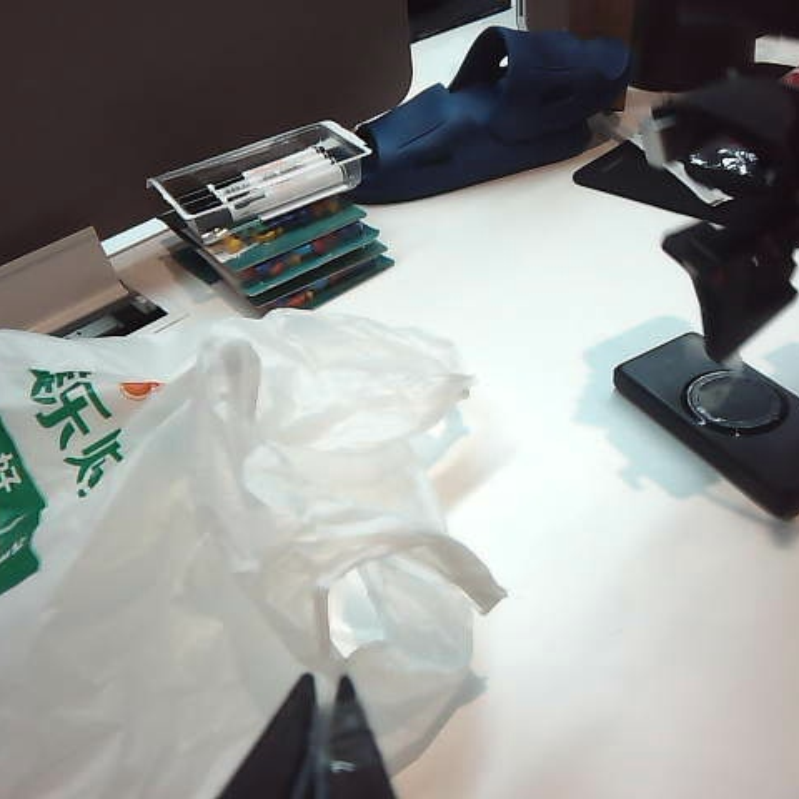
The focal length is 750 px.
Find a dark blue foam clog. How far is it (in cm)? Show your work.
Location: (513, 109)
Endpoints: (469, 52), (503, 174)
Size in the image = sqrt((503 - 469)^2 + (174 - 52)^2) = 127 px
Physical size ≈ 12.8 cm
Distance = focal length * physical size / size in the image = 750 * 12.8 / 127 = 75.6 cm
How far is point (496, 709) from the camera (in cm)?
34.6
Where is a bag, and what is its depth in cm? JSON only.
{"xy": [119, 536], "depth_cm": 27.6}
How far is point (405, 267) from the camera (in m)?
0.651
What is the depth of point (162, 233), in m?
0.756
